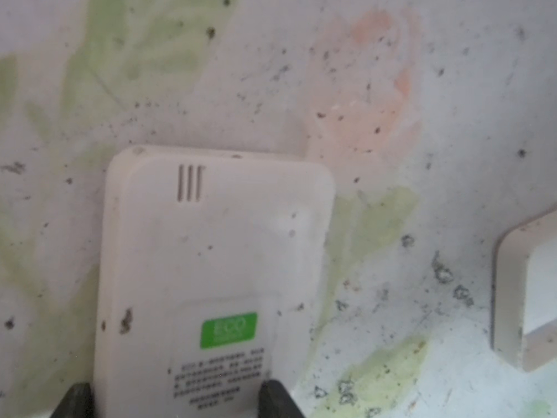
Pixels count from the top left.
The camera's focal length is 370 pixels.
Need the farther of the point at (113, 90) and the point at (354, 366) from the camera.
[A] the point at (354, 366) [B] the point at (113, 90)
[A]
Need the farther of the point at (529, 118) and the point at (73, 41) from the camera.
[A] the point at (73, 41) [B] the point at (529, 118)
[B]
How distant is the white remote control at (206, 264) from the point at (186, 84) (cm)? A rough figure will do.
4 cm
